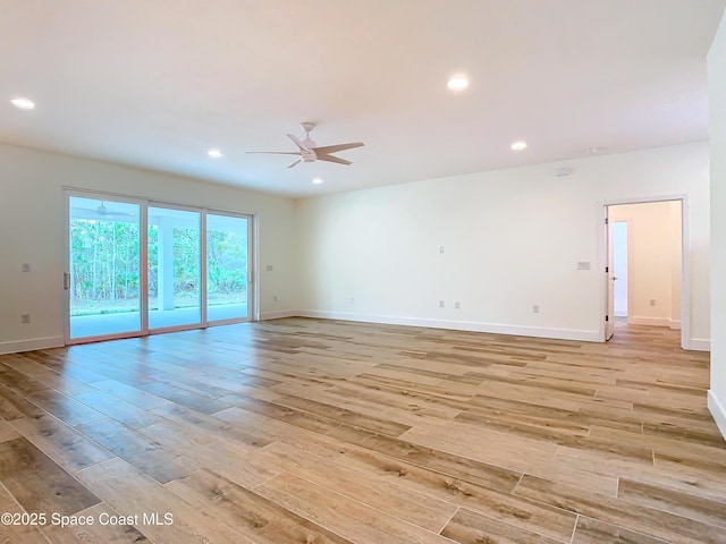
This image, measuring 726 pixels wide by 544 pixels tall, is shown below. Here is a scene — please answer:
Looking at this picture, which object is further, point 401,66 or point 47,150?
point 47,150

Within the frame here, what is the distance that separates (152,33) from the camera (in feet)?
8.63

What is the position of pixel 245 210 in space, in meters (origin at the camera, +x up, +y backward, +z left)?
(1.28, -7.96, 2.42)

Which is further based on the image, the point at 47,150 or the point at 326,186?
the point at 326,186

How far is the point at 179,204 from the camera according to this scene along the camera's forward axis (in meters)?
6.89

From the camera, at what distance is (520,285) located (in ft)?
20.4

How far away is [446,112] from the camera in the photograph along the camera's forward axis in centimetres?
400

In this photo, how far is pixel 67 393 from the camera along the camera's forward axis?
3.35m

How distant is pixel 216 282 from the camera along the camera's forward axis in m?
7.58

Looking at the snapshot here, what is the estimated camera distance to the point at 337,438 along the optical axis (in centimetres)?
245

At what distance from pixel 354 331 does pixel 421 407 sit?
3779 mm

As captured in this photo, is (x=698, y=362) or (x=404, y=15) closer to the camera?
(x=404, y=15)

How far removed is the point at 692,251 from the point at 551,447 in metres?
4.38

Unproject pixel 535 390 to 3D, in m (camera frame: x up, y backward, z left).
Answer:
(-1.04, -3.39, -1.52)

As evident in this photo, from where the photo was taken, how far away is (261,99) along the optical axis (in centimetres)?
367

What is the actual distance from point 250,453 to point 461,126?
389 cm

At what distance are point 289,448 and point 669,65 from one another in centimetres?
402

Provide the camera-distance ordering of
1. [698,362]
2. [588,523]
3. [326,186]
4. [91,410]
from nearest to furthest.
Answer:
[588,523] → [91,410] → [698,362] → [326,186]

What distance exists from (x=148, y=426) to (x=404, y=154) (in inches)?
176

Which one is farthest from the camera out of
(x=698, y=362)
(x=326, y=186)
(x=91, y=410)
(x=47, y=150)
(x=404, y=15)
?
(x=326, y=186)

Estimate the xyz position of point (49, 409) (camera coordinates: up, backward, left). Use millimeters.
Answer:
(-1057, -2957, 2405)

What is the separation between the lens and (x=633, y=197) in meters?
5.39

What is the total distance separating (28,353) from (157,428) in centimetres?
387
